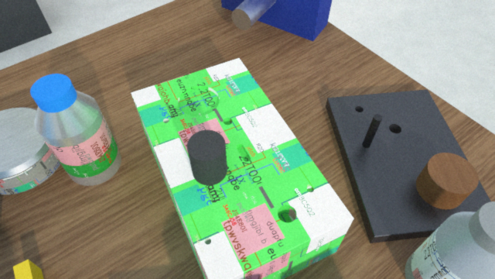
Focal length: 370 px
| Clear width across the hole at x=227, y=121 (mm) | 8 |
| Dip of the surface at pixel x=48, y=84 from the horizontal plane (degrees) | 0 |
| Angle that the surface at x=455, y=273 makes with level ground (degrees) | 89 |
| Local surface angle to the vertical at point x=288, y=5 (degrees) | 0 |
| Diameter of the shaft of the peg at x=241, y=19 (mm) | 27 |
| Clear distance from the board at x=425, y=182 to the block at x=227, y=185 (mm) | 31 |
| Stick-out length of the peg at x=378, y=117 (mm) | 42 |
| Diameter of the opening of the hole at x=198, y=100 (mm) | 37 |
